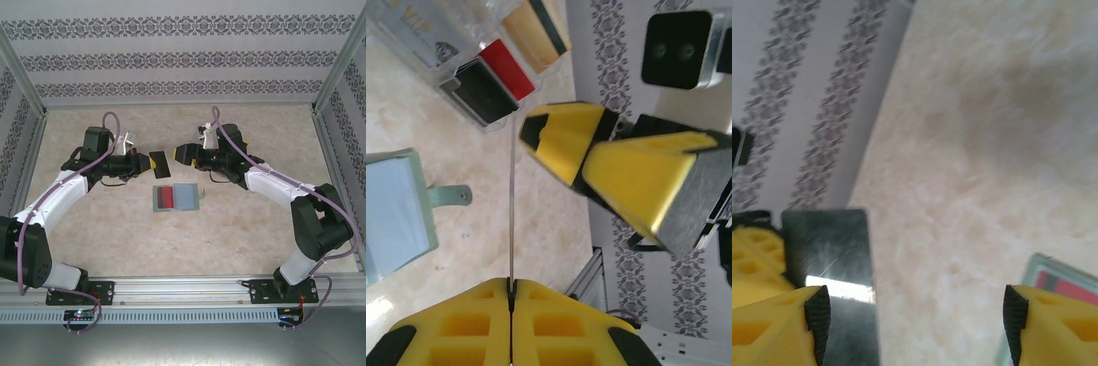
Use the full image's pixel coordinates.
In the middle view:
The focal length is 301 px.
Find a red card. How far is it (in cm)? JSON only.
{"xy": [509, 69], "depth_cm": 34.0}
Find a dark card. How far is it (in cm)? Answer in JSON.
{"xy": [485, 94], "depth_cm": 34.5}
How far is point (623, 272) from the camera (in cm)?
78.3
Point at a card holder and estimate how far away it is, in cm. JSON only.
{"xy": [385, 217], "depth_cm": 26.5}
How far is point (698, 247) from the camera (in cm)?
16.6
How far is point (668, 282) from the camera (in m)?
0.726
